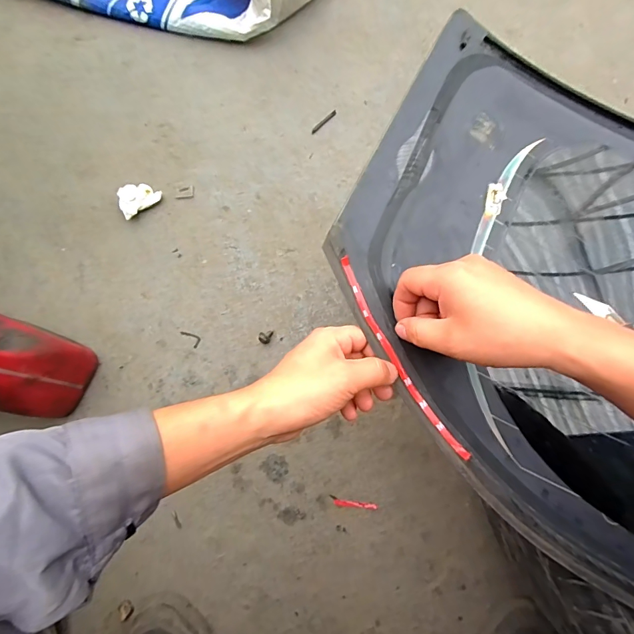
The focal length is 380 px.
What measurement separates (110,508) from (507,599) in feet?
1.671

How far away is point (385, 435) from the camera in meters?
0.548

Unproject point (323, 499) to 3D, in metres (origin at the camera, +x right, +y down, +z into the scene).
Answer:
(0.010, 0.253, 0.528)

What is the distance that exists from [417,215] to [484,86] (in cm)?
16.3

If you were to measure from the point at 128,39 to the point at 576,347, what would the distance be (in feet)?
3.017

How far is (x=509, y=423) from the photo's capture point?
31.9 cm

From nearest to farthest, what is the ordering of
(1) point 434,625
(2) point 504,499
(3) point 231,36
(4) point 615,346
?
(4) point 615,346
(2) point 504,499
(1) point 434,625
(3) point 231,36

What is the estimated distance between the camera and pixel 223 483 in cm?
53.3

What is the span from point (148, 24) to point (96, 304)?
56.6 centimetres

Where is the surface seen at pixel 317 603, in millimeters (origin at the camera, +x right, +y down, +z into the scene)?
(0, 370, 490)

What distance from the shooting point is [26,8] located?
762 millimetres

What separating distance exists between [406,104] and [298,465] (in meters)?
0.461

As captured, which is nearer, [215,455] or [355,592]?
[215,455]

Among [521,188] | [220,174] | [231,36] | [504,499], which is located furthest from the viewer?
[231,36]

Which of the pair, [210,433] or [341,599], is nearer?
[210,433]

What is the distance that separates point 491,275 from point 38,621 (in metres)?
0.317

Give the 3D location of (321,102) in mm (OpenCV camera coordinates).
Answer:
(8, -397, 706)

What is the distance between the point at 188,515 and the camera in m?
0.525

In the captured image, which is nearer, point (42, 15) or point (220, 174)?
point (220, 174)

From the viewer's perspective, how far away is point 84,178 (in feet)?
2.163

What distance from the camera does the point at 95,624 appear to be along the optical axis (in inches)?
19.13

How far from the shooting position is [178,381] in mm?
568

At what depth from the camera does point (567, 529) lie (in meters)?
0.302
